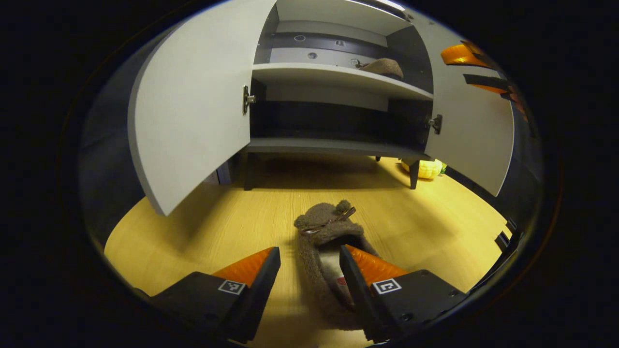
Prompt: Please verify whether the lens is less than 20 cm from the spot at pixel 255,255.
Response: Yes.

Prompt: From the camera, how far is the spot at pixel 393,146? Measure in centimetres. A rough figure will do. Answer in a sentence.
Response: The estimated depth of the spot at pixel 393,146 from the camera is 38 cm.

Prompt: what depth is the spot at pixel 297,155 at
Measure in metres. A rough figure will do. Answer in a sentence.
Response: From where the picture was taken, the spot at pixel 297,155 is about 0.60 m away.

